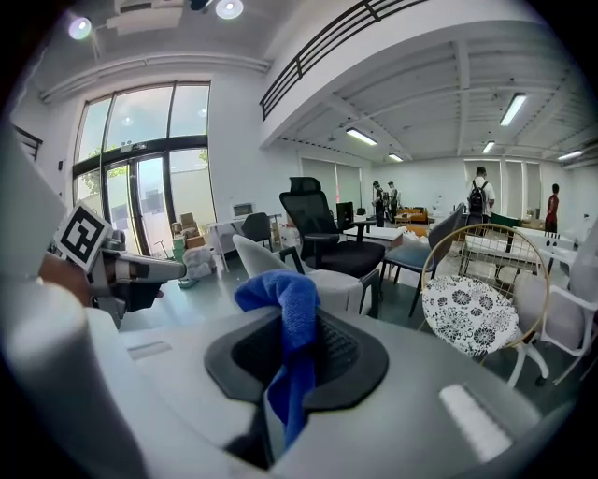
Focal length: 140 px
**Question:** In this image, which is closer: the spot at pixel [265, 137] or the spot at pixel [220, 309]? Return JSON.
**Answer:** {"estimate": "spot at pixel [220, 309]"}

**Question:** quick check: the spot at pixel [287, 295] or the spot at pixel [261, 234] closer to cam? Return JSON.
**Answer:** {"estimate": "spot at pixel [287, 295]"}

**Question:** Given 5.3 ft, is the spot at pixel [370, 125] nearer the camera than that? Return JSON.
**Answer:** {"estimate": false}

**Question:** Where along the depth axis is the spot at pixel [266, 187], counting from the camera (feet)? Return JSON.
**Answer:** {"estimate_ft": 10.8}

**Question:** Between the spot at pixel [265, 137] and the spot at pixel [220, 309], what's the distance (feet)? Return JSON.
**Answer:** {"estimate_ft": 10.4}

**Question:** How far away from the viewer does the spot at pixel [357, 143] sit (feet)? Return JSON.
**Answer:** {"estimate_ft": 12.1}

